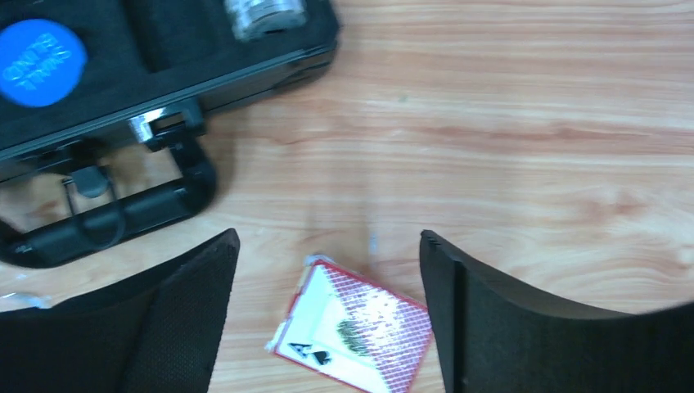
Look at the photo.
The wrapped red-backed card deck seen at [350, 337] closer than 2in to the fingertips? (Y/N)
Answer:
N.
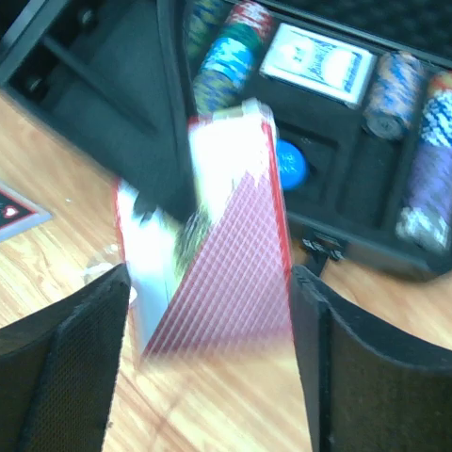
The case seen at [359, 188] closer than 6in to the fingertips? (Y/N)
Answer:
N.
